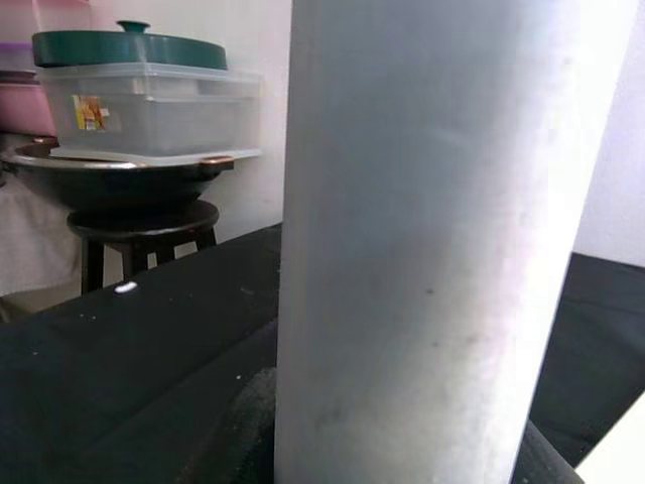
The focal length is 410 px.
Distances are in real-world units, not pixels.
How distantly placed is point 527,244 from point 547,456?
3.4 cm

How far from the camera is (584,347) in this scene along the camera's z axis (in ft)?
1.206

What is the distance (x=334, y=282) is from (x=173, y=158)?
0.691 m

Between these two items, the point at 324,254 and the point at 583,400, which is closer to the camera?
the point at 324,254

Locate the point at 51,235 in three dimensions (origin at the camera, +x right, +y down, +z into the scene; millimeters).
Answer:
(-570, -4, 852)

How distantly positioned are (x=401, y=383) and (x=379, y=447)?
0.43 inches

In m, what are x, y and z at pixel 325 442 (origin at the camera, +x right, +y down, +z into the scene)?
(0.000, 0.031, 0.062)

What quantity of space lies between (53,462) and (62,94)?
2.278 feet

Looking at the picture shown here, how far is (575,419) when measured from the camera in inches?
11.14

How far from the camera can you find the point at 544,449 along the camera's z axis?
0.207ft

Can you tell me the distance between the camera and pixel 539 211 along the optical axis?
0.052 metres

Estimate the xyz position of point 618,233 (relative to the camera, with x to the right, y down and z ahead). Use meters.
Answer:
(0.421, -0.006, 0.577)

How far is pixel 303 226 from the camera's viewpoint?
6.0 cm

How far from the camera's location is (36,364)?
0.997 ft

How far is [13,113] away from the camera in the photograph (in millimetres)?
849

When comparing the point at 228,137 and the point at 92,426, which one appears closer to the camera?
the point at 92,426

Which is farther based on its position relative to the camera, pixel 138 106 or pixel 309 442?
pixel 138 106

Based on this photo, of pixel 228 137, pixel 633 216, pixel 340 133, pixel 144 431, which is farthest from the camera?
pixel 228 137

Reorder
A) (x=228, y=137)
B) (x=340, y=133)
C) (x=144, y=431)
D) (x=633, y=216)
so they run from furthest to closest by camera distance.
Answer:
(x=228, y=137)
(x=633, y=216)
(x=144, y=431)
(x=340, y=133)

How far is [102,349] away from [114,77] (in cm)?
50.3

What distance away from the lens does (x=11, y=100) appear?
2.742 ft

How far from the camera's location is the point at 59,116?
29.43 inches

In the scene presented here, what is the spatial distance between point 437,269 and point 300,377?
0.090ft
